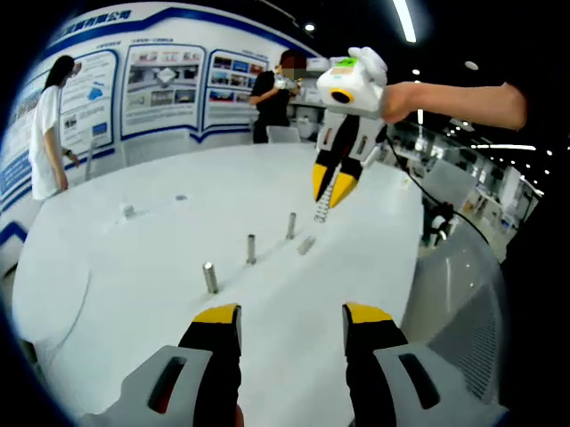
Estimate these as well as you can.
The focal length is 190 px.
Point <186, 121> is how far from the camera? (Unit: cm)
175 centimetres

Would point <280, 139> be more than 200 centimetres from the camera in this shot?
nope

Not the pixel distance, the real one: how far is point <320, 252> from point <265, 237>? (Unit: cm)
11 centimetres

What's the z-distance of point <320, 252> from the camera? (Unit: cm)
37 centimetres

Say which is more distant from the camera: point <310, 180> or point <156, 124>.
point <156, 124>

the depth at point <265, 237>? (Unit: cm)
39 centimetres

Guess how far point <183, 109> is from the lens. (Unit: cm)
164 centimetres

